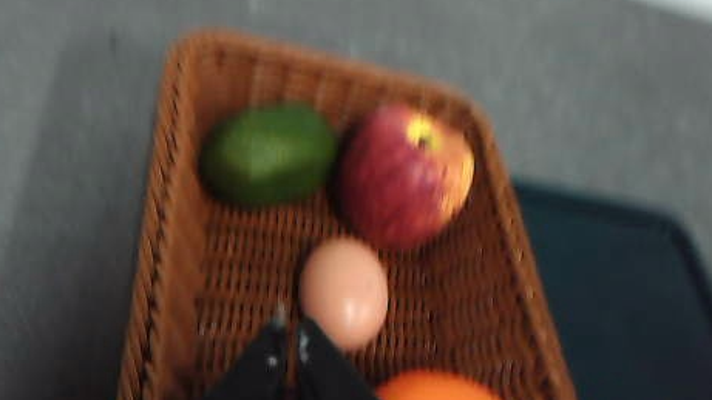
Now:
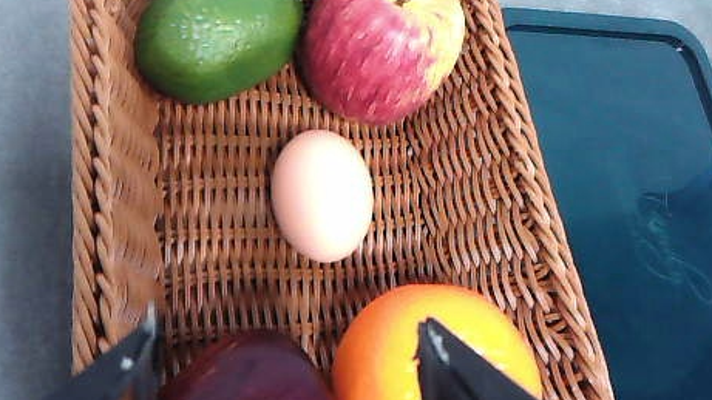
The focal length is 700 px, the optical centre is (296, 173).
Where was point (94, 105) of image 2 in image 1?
[167, 183]
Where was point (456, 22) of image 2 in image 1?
[467, 163]
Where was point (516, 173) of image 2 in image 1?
[517, 296]
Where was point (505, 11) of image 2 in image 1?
[513, 176]
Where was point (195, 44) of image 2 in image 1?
[250, 156]
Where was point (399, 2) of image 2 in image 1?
[419, 143]
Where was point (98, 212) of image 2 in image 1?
[158, 262]
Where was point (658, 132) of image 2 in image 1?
[653, 300]
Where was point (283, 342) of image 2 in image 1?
hidden
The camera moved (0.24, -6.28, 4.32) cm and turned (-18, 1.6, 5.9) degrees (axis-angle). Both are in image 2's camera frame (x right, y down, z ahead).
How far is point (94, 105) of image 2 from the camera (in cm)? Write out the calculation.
In image 1: (167, 183)
Lens distortion: small
With the camera's turn undone = (167, 183) rotated by (18, -1.6, -5.9) degrees = (131, -28)
Disparity in y = -28 - 105 = -133 px
Pixels from centre = -28 - 173 = -201 px
Depth = (focal length × move down - pixels from centre × move ahead) / disparity = (700 × (-6.28) - (-201) × 4.32) / (-133) = (-4396 - (-868.32)) / (-133) = -3527.68 / (-133) = 26.5 cm
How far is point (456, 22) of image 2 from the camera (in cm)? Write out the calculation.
In image 1: (467, 163)
Lens distortion: small
With the camera's turn undone = (467, 163) rotated by (18, -1.6, -5.9) degrees = (442, -82)
Disparity in y = -82 - 22 = -104 px
Pixels from centre = -82 - 173 = -255 px
Depth = (focal length × move down - pixels from centre × move ahead) / disparity = (700 × (-6.28) - (-255) × 4.32) / (-104) = (-4396 - (-1101.6)) / (-104) = -3294.4 / (-104) = 31.7 cm
